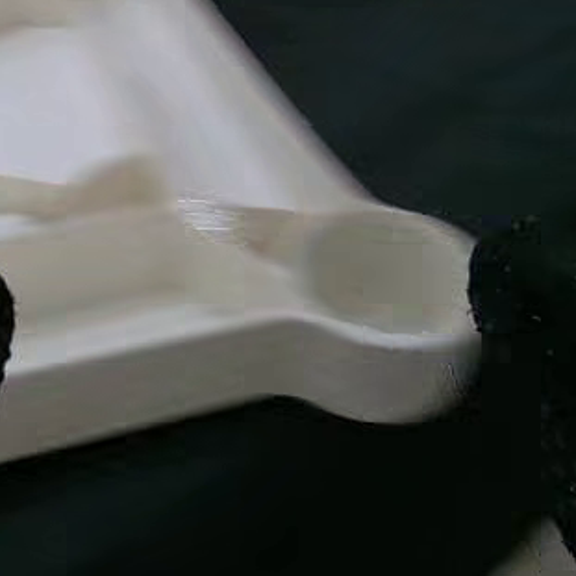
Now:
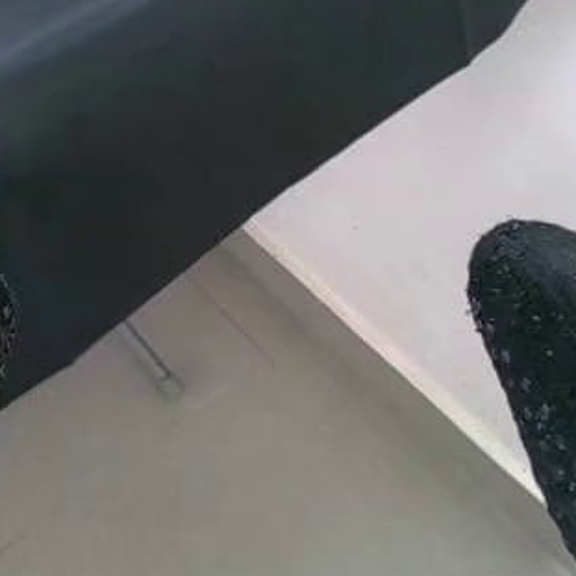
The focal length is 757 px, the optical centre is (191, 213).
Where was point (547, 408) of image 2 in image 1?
on the gripper
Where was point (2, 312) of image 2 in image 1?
on the gripper
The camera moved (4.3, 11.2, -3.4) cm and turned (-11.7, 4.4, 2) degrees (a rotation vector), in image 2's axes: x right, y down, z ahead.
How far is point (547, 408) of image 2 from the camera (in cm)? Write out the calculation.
Same point in image 1: it moves with the camera, so can't triangulate
Estimated depth ≈ 8.4 cm
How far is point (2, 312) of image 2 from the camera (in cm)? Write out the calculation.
Same point in image 1: it moves with the camera, so can't triangulate
Estimated depth ≈ 9.9 cm
